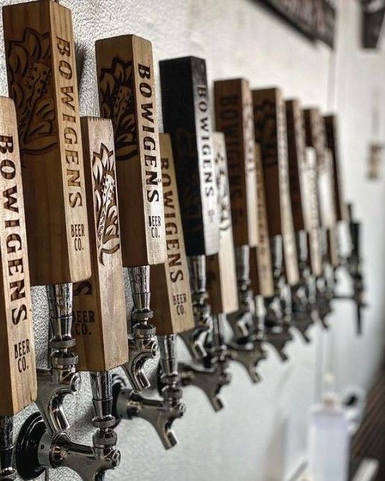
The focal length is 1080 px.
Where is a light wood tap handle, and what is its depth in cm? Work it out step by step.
Location: (104, 258)
Opposite edges: (100, 119), (102, 369)
Span in the image = √((102 - 100)² + (369 - 119)²) = 250 px
Physical span ≈ 20.0 cm
Distance from the camera = focal length · physical span / span in the image = 1080 · 20.0 / 250 = 86.4 cm
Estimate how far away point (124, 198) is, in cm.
90.4
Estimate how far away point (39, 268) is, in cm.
80.5
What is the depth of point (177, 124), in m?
1.02
